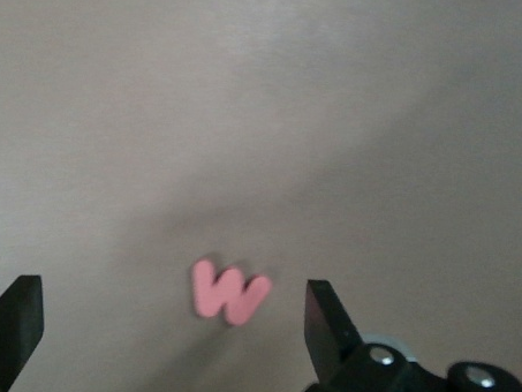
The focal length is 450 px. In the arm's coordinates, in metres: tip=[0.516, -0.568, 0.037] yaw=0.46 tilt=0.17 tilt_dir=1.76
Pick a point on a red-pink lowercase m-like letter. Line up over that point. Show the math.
Red-pink lowercase m-like letter: at (216, 291)
Going straight down, the gripper lands at: (176, 272)
Error right in the image ≈ 0.017 m
Error up in the image ≈ -0.008 m
Image right, in the arm's axes = (cos(yaw), sin(yaw)) = (cos(0.46), sin(0.46)) = (0.896, 0.444)
Image up, in the arm's axes = (-sin(yaw), cos(yaw)) = (-0.444, 0.896)
Move = error right × image right + error up × image up = 0.017 × (0.896, 0.444) + (-0.008) × (-0.444, 0.896) = (0.019, 0.000) m
Target = tip + move = (0.516, -0.568) + (0.019, 0.000) = (0.535, -0.568) m
Length of the move = √(0.019² + 0.000²) = 0.019 m
Lined up already (within 0.02 m)? 0.019 < 0.02, so yes
